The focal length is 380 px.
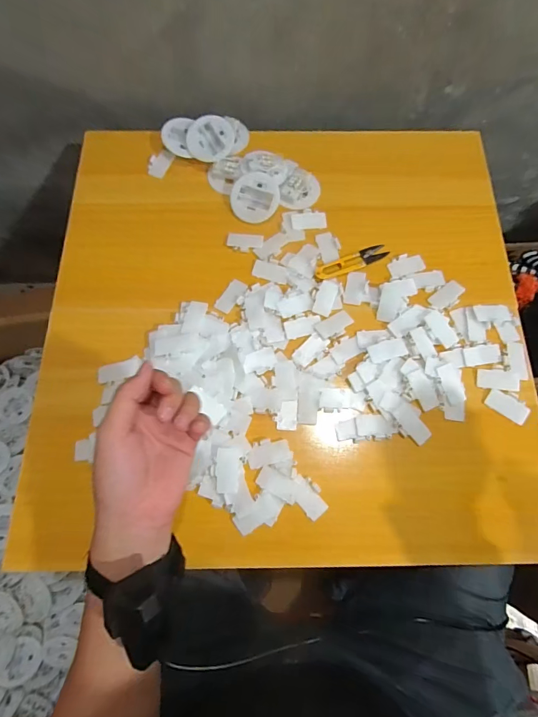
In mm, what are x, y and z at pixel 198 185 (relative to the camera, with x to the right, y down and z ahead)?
(-101, -248, 552)

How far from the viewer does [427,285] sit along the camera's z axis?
488 millimetres

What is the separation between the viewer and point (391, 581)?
0.43 m

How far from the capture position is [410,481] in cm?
41.4

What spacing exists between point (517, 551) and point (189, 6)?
2.479 feet

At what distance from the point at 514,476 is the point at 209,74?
0.68m

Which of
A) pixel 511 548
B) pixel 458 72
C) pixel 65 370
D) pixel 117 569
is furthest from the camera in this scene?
pixel 458 72

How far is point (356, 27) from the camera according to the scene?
50.6cm

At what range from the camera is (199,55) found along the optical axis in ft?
1.80

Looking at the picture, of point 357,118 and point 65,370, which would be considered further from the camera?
point 357,118

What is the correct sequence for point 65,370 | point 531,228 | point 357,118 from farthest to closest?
point 531,228 → point 357,118 → point 65,370

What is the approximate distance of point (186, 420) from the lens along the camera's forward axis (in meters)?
0.30

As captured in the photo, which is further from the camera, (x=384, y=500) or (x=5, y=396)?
(x=5, y=396)

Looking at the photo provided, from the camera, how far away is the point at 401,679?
399 mm

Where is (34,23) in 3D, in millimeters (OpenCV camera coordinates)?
(-311, -445, 523)

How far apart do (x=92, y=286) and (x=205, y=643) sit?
439 mm

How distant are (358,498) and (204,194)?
454 mm

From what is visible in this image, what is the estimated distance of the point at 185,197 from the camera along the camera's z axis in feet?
1.79

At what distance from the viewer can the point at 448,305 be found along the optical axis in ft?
1.57

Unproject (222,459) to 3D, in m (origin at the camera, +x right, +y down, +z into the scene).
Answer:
(-0.051, 0.112, 0.413)

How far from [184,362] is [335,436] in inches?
7.73

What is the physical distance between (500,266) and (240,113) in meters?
0.47

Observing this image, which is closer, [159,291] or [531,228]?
[159,291]
